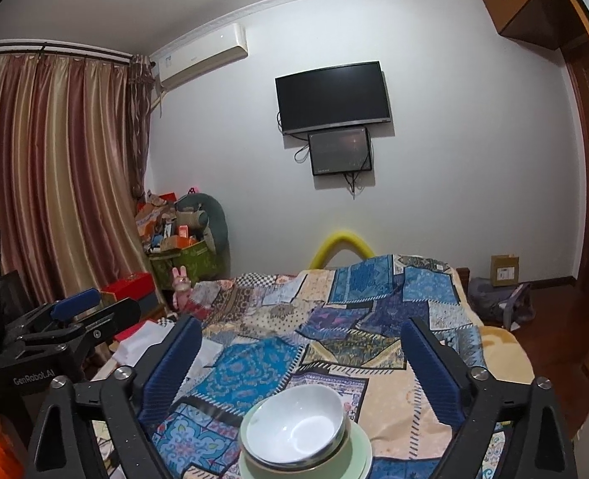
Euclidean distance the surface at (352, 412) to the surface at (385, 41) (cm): 204
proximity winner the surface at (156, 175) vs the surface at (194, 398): surface at (194, 398)
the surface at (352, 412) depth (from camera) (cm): 37
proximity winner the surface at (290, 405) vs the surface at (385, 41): surface at (290, 405)
